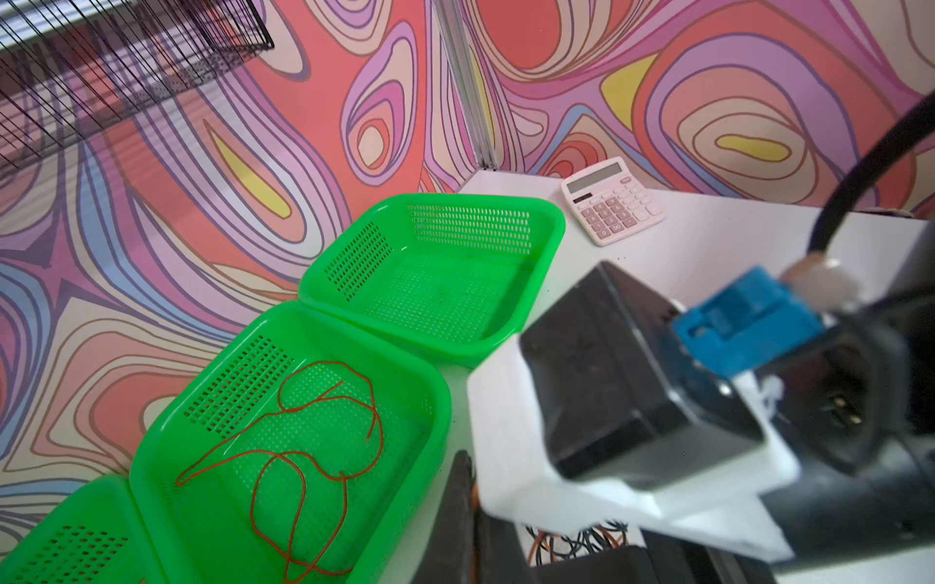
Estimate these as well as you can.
Ignoring how they appear in the image, which is bigger: the perforated green plastic basket at pixel x=433, y=272 or the calculator?
perforated green plastic basket
one word, left or right: which side of the perforated green plastic basket at pixel x=433, y=272 is the calculator on in the picture?
right
